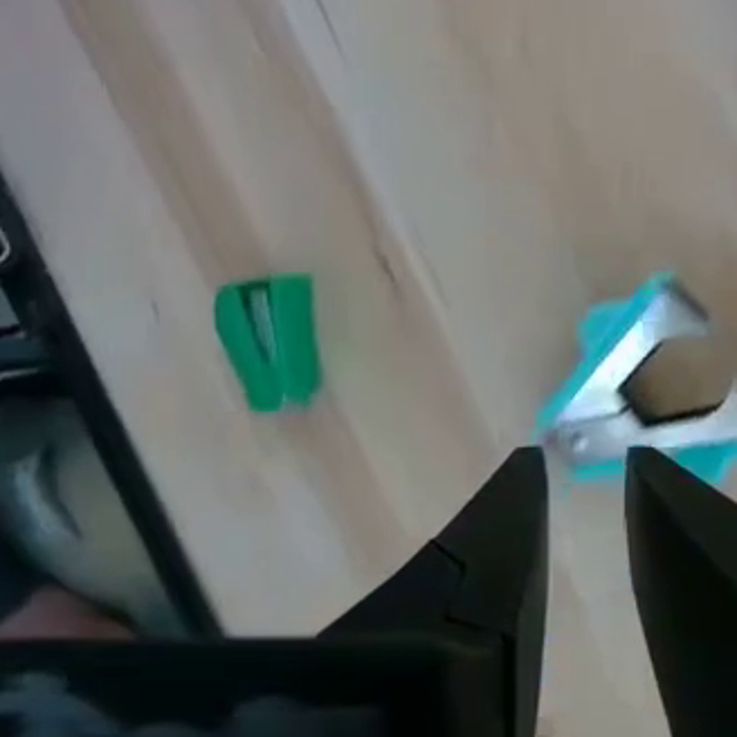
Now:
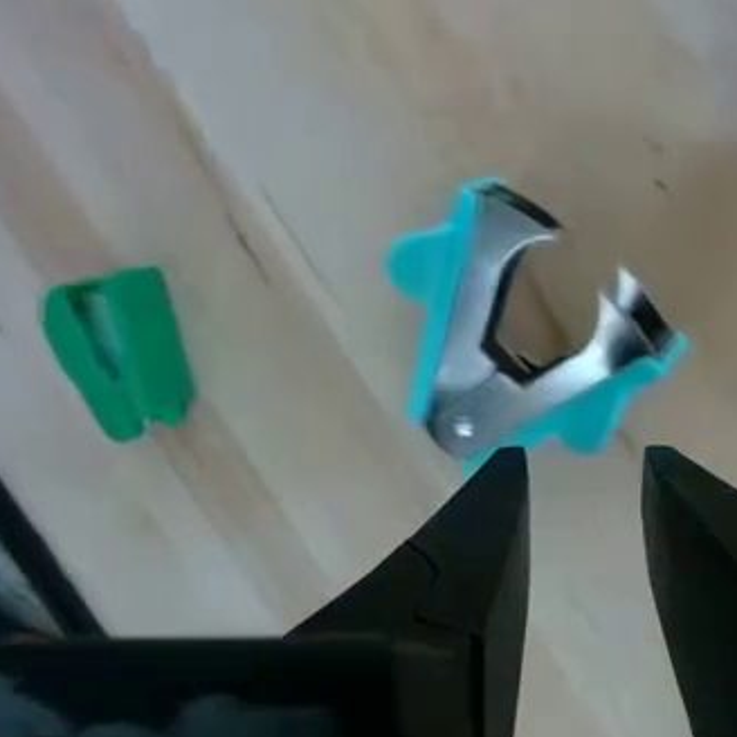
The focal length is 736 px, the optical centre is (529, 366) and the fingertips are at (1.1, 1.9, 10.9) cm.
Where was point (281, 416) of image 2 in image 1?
[393, 408]
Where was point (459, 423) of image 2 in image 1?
[577, 442]
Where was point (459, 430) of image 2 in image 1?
[576, 446]
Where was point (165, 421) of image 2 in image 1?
[296, 399]
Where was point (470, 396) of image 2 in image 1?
[593, 424]
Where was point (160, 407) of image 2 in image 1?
[297, 387]
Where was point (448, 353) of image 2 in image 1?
[584, 389]
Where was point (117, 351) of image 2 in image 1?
[269, 339]
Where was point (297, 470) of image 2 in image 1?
[399, 454]
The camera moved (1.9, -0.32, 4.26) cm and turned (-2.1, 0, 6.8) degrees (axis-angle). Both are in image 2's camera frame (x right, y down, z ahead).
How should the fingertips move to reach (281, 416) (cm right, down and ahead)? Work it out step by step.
In image 1: (393, 408)
Lens distortion: small
Corrected for the turn = (393, 408) rotated by (2.1, 0, -6.8) degrees = (398, 397)
Parallax in x = 398 - 281 = 117 px
Pixels from centre = 398 - 529 = -131 px
Depth = (focal length × move right - pixels from centre × move ahead) / parallax = (736 × 1.9 - (-131) × 4.26) / 117 = (1398.4 - (-558.06)) / 117 = 1956.46 / 117 = 16.7 cm
Right of the camera = (x - centre x) × depth / focal length = (281 - 529) × 16.7 / 736 = -5.6 cm
Down from the camera = (y - centre y) × depth / focal length = (416 - 366) × 16.7 / 736 = 1.1 cm
From the fingertips = (right, down, depth) - fingertips = (-5.6, 1.1, 16.7) - (1.1, 1.9, 10.9) = (-6.7, -0.8, 5.8) cm
Would closing now pinch that exact spot? no
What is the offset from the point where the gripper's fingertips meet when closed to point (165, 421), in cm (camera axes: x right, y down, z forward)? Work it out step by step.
In image 1: (296, 399)
Lens distortion: small
Corrected for the turn = (296, 399) rotated by (2.1, 0, -6.8) degrees = (300, 399)
Parallax in x = 300 - 165 = 135 px
Pixels from centre = 300 - 529 = -229 px
Depth = (focal length × move right - pixels from centre × move ahead) / parallax = (736 × 1.9 - (-229) × 4.26) / 135 = (1398.4 - (-975.54)) / 135 = 2373.94 / 135 = 17.6 cm
Right of the camera = (x - centre x) × depth / focal length = (165 - 529) × 17.6 / 736 = -8.7 cm
Down from the camera = (y - centre y) × depth / focal length = (421 - 366) × 17.6 / 736 = 1.3 cm
From the fingertips = (right, down, depth) - fingertips = (-8.7, 1.3, 17.6) - (1.1, 1.9, 10.9) = (-9.8, -0.6, 6.7) cm
Would closing now pinch that exact spot? no
